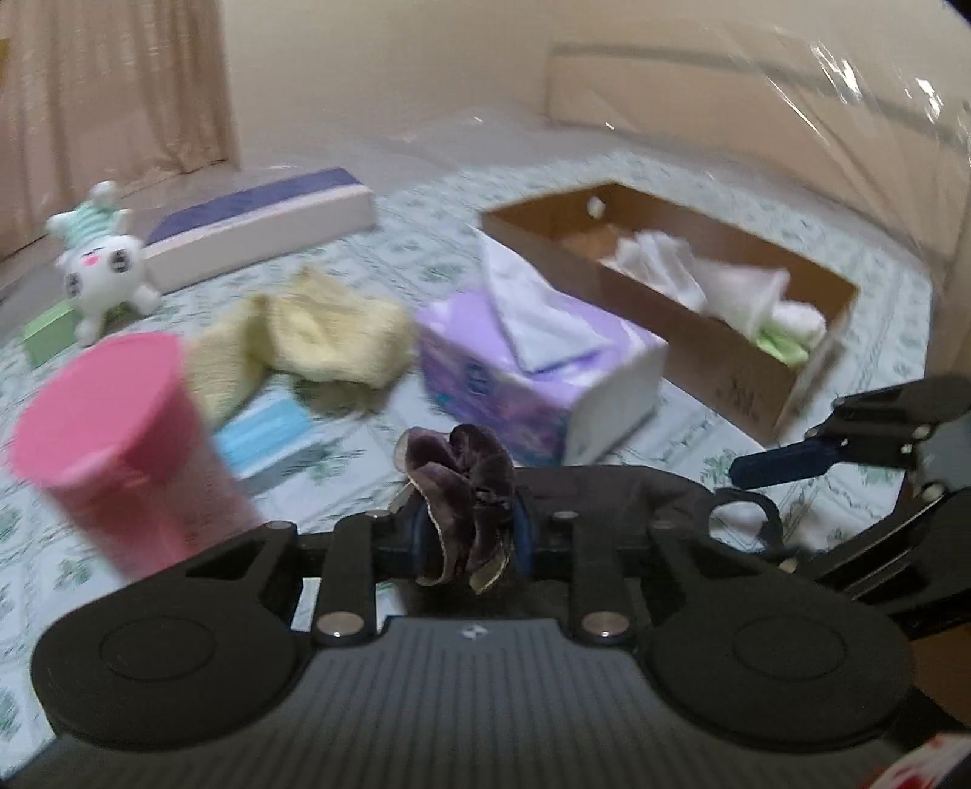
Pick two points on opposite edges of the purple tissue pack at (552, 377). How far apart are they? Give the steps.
Physical size: about 15.6 cm
Endpoints: (428, 304), (638, 428)
Size in the image = sqrt((638 - 428)^2 + (428 - 304)^2) = 244 px
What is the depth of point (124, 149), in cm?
131.0
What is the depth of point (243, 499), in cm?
18.5
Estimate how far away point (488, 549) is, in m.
0.129
